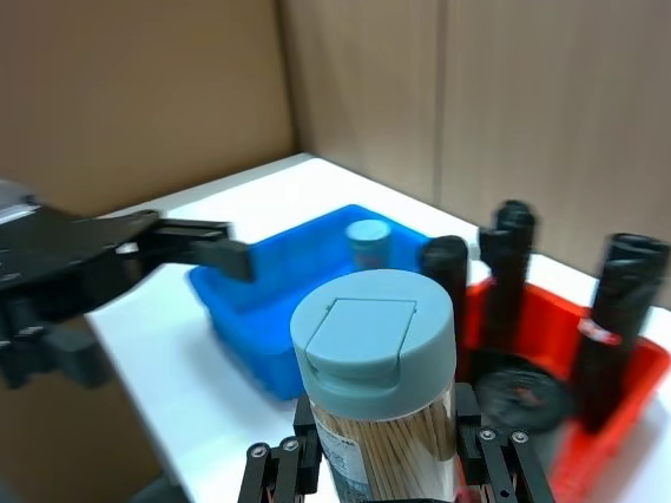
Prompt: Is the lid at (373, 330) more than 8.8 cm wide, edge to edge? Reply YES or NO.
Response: NO.

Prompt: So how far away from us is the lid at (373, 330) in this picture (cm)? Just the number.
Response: 11.9

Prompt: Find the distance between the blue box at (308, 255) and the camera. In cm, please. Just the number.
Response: 58.2

